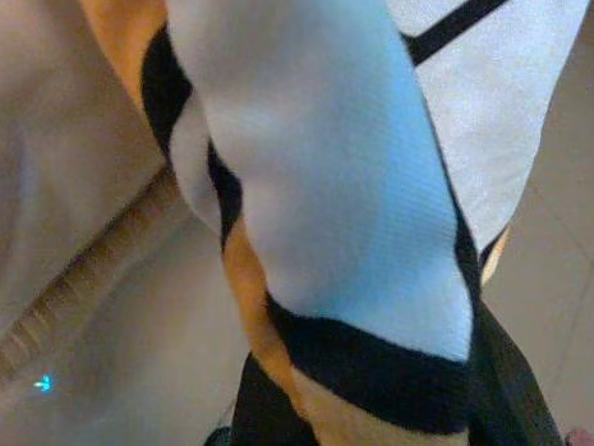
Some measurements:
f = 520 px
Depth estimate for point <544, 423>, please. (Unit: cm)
Somewhere near 6.8 cm.

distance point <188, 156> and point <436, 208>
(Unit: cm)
Close to 3.2 cm.

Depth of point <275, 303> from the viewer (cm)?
About 6.1 cm.

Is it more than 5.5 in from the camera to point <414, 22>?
No

